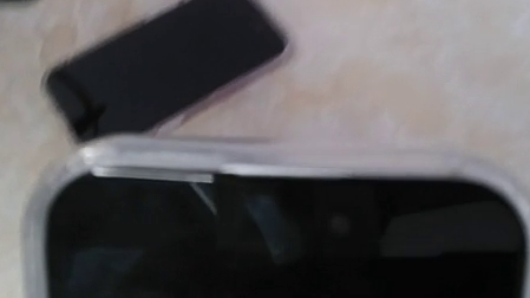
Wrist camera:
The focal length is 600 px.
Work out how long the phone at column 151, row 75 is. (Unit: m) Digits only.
0.144
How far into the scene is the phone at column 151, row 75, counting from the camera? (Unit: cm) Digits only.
36.6
